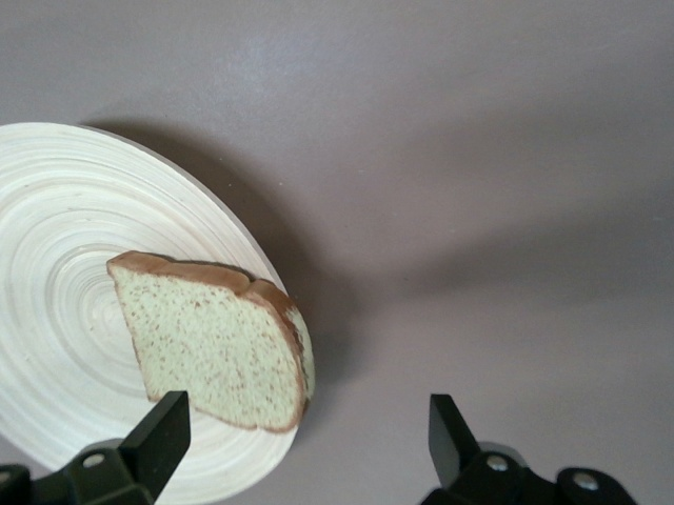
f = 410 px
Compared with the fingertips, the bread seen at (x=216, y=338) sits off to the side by 6.5 centimetres left.
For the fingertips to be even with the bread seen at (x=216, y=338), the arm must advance 9.0 centimetres.
